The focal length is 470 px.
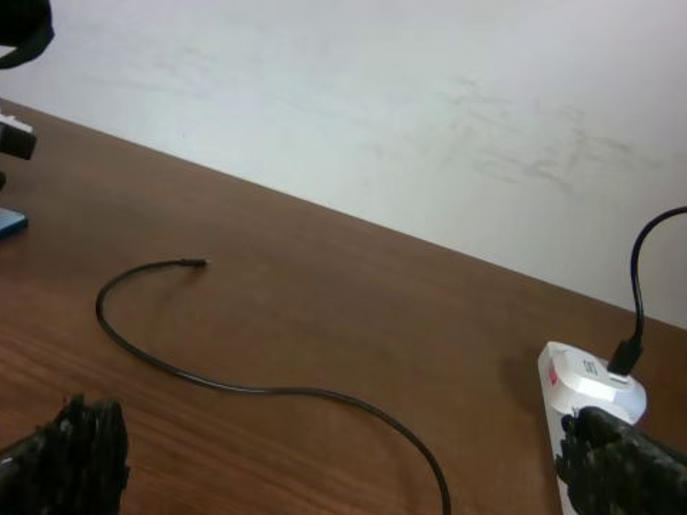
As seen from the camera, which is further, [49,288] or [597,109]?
[597,109]

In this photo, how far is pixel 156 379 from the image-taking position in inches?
12.53

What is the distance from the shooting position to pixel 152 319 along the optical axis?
0.37 meters

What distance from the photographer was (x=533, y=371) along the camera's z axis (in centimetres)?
43.7

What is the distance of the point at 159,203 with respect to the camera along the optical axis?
537 millimetres

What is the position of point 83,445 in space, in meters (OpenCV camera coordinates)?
(-0.045, 0.033, 0.081)

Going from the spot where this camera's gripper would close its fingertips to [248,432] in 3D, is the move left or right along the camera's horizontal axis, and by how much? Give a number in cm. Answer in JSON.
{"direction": "left", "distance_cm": 6.3}

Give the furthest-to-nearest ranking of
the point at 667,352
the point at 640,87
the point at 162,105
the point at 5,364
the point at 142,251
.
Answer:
the point at 162,105 → the point at 667,352 → the point at 640,87 → the point at 142,251 → the point at 5,364

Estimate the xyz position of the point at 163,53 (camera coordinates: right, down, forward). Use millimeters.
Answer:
(-236, -268, 611)

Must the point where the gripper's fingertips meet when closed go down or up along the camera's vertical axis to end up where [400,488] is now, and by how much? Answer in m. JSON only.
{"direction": "down", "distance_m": 0.111}

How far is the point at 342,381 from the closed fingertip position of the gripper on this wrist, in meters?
0.27

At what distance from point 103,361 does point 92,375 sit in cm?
1.5

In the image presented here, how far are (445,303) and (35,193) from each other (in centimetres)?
45.0

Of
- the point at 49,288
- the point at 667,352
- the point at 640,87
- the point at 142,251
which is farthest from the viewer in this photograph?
the point at 667,352

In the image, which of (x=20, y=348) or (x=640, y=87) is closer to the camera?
(x=20, y=348)

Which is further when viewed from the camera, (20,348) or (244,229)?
(244,229)

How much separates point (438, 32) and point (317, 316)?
35.3 centimetres

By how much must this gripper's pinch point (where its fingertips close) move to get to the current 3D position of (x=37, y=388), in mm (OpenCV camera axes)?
(-191, 47, 194)

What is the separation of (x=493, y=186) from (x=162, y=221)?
0.40 m

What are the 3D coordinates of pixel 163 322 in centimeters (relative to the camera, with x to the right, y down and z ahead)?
(-14.1, 5.1, 36.8)

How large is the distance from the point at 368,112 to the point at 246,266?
25.7 cm

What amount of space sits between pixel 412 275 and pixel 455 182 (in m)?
0.14

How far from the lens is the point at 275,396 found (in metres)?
0.33

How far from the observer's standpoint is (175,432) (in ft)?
0.94

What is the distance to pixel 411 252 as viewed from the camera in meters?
0.60

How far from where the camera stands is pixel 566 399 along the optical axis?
0.35m

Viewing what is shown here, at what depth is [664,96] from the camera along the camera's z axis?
499 millimetres
